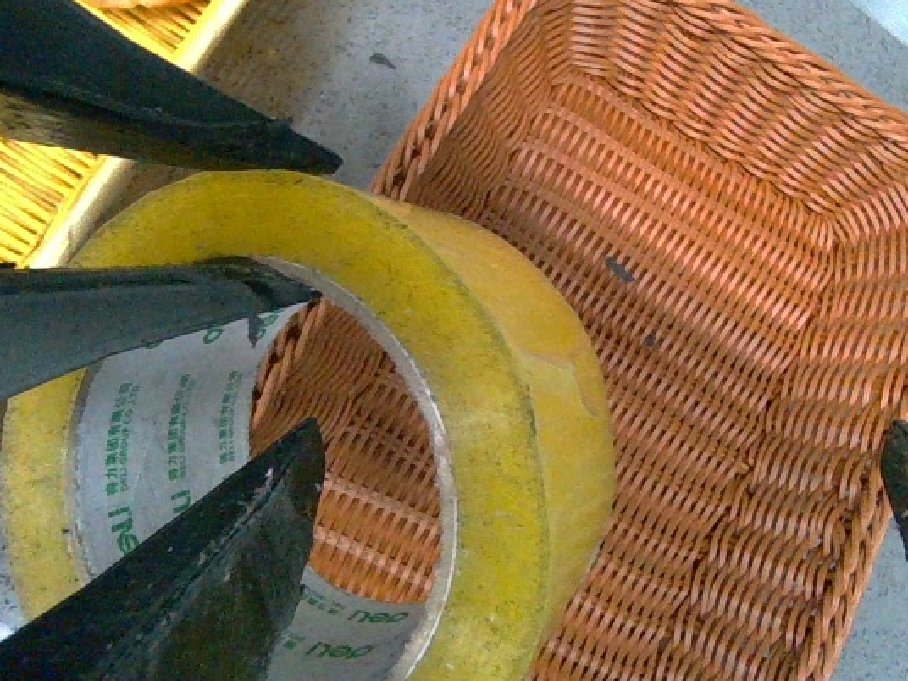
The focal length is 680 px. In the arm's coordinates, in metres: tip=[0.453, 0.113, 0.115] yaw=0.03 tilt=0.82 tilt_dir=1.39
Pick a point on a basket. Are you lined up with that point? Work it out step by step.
Basket: at (766, 248)
Spot straight below the gripper: (580, 434)
Gap right in the image ~ 0.155 m
Gap up in the image ~ 0.104 m
Image right, in the arm's axes = (cos(yaw), sin(yaw)) = (cos(0.03), sin(0.03)) = (1.000, 0.030)
Image up, in the arm's axes = (-sin(yaw), cos(yaw)) = (-0.030, 1.000)
Move = gap right * image right + gap up * image up = 0.155 * (1.000, 0.030) + 0.104 * (-0.030, 1.000) = (0.152, 0.109) m
New position = tip + move = (0.453, 0.113) + (0.152, 0.109) = (0.605, 0.222) m
Distance to move = sqrt(0.152**2 + 0.109**2) = 0.187 m
Lined up (within 0.02 m)? 0.187 >= 0.02, so no
